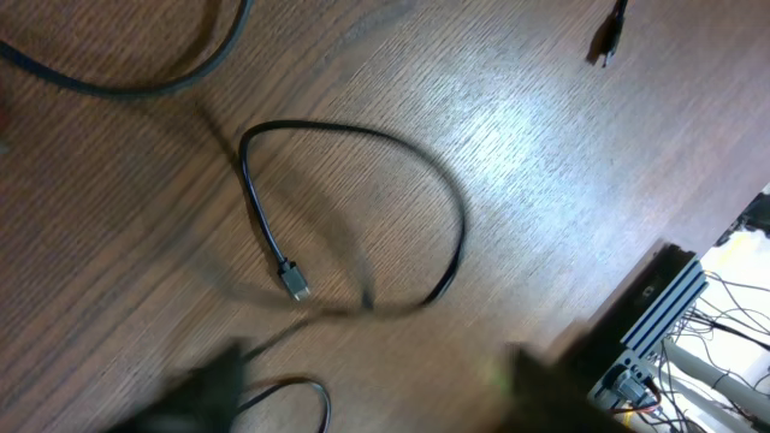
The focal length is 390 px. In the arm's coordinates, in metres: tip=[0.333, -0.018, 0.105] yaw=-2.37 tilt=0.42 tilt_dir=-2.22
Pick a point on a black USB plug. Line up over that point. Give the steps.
Black USB plug: pixel (295, 283)
Where the gripper would land: (288, 209)
Error right in the image ~ 0.000 m
Error up in the image ~ -0.040 m
Image right, in the arm's axes = (cos(yaw), sin(yaw)) = (cos(-2.37), sin(-2.37)) = (-0.717, -0.697)
Image up, in the arm's axes = (-sin(yaw), cos(yaw)) = (0.697, -0.717)
Move = error right * image right + error up * image up = 0.000 * (-0.717, -0.697) + (-0.040) * (0.697, -0.717) = (-0.028, 0.029) m
Goal = tip + move = (0.333, -0.018) + (-0.028, 0.029) = (0.305, 0.011) m
Length of the move = sqrt((-0.028)**2 + 0.029**2) = 0.040 m
Already lined up (within 0.02 m)? 0.040 >= 0.02, so no
